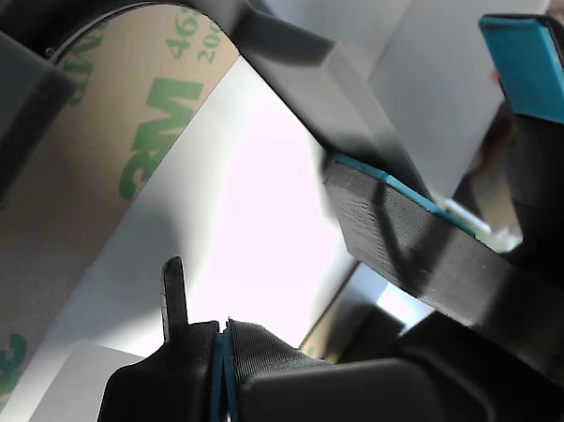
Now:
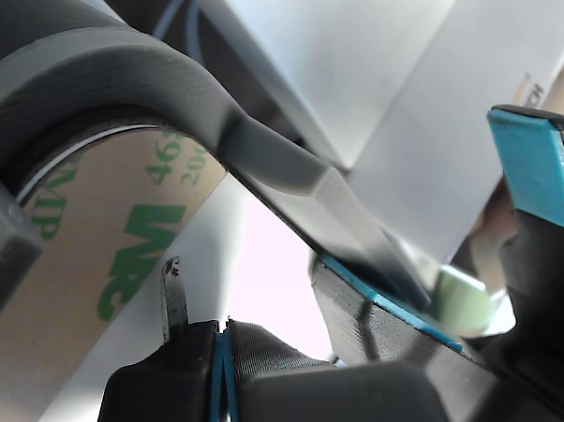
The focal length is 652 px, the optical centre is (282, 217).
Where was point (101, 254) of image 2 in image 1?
[124, 126]
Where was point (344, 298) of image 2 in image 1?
[357, 185]
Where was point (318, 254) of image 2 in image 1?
[327, 151]
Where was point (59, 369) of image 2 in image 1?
[80, 253]
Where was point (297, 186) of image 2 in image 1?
[306, 61]
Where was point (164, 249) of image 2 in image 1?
[182, 127]
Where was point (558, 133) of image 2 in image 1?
[547, 29]
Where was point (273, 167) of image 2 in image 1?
[283, 47]
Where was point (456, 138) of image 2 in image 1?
[451, 77]
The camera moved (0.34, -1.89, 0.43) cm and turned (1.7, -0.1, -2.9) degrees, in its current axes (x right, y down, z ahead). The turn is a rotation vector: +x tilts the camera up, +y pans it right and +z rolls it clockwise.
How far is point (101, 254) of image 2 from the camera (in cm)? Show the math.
Same point in image 1: (124, 126)
Lens distortion: too large to triangulate
Depth by eye ≈ 9.7 cm
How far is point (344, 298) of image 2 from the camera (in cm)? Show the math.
Same point in image 1: (357, 185)
Lens distortion: small
Without the rotation = (357, 185) rotated by (-1.7, 0.1, 2.9) degrees = (359, 208)
Parallax in y = 208 − 298 = -90 px
Pixels from centre = 208 − 217 = -9 px
Depth = (focal length × move down − pixels from centre × move ahead) / parallax = (652 × (-1.89) − (-9) × 0.43) / (-90) = (-1232.28 − (-3.87)) / (-90) = -1228.41 / (-90) = 13.6 cm
